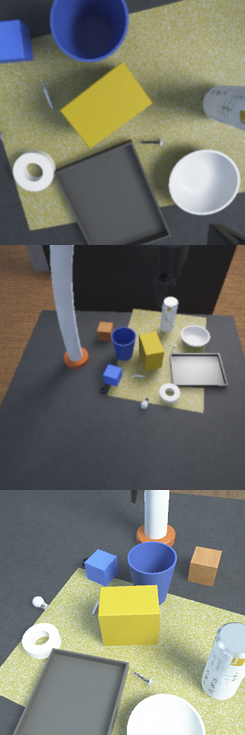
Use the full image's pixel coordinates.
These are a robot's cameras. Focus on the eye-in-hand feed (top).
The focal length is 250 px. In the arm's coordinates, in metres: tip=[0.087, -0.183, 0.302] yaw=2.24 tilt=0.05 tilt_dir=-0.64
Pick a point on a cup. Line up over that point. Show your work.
Cup: pixel (89, 19)
Going straight down, the gripper lands at: (98, 133)
Gap right in the picture ≈ -0.016 m
Gap up in the picture ≈ 0.149 m
Picture right, in the arm's axes = (cos(yaw), sin(yaw)) = (cos(2.24), sin(2.24)) = (-0.620, 0.784)
Picture up, in the arm's axes = (-sin(yaw), cos(yaw)) = (-0.784, -0.620)
Move = gap right × picture right + gap up × picture up = -0.016 × (-0.620, 0.784) + 0.149 × (-0.784, -0.620) = (-0.107, -0.105) m
New position = tip + move = (0.087, -0.183) + (-0.107, -0.105) = (-0.020, -0.288) m
Length of the move = √((-0.107)² + (-0.105)²) = 0.150 m
Lined up already (within 0.02 m)? 0.150 ≥ 0.02, so no
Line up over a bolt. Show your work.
Bolt: pixel (153, 142)
Going straight down, the gripper lands at: (98, 133)
Gap right in the picture ≈ 0.084 m
Gap up in the picture ≈ -0.031 m
Picture right, in the arm's axes = (cos(yaw), sin(yaw)) = (cos(2.24), sin(2.24)) = (-0.620, 0.784)
Picture up, in the arm's axes = (-sin(yaw), cos(yaw)) = (-0.784, -0.620)
Move = gap right × picture right + gap up × picture up = 0.084 × (-0.620, 0.784) + (-0.031) × (-0.784, -0.620) = (-0.028, 0.085) m
New position = tip + move = (0.087, -0.183) + (-0.028, 0.085) = (0.059, -0.098) m
Length of the move = √((-0.028)² + 0.085²) = 0.089 m
Lined up already (within 0.02 m)? 0.089 ≥ 0.02, so no
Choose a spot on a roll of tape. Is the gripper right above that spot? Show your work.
Roll of tape: pixel (30, 179)
Going straight down, the gripper lands at: (98, 133)
Gap right in the picture ≈ -0.112 m
Gap up in the picture ≈ -0.095 m
Picture right, in the arm's axes = (cos(yaw), sin(yaw)) = (cos(2.24), sin(2.24)) = (-0.620, 0.784)
Picture up, in the arm's axes = (-sin(yaw), cos(yaw)) = (-0.784, -0.620)
Move = gap right × picture right + gap up × picture up = -0.112 × (-0.620, 0.784) + (-0.095) × (-0.784, -0.620) = (0.144, -0.029) m
New position = tip + move = (0.087, -0.183) + (0.144, -0.029) = (0.231, -0.212) m
Length of the move = √(0.144² + (-0.029)²) = 0.147 m
Lined up (within 0.02 m)? 0.147 ≥ 0.02, so no
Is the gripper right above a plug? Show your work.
Plug: pixel (48, 96)
Going straight down, the gripper lands at: (98, 133)
Gap right in the picture ≈ -0.079 m
Gap up in the picture ≈ 0.040 m
Picture right, in the arm's axes = (cos(yaw), sin(yaw)) = (cos(2.24), sin(2.24)) = (-0.620, 0.784)
Picture up, in the arm's axes = (-sin(yaw), cos(yaw)) = (-0.784, -0.620)
Move = gap right × picture right + gap up × picture up = -0.079 × (-0.620, 0.784) + 0.040 × (-0.784, -0.620) = (0.018, -0.087) m
New position = tip + move = (0.087, -0.183) + (0.018, -0.087) = (0.105, -0.270) m
Length of the move = √(0.018² + (-0.087)²) = 0.089 m
Lined up (within 0.02 m)? 0.089 ≥ 0.02, so no
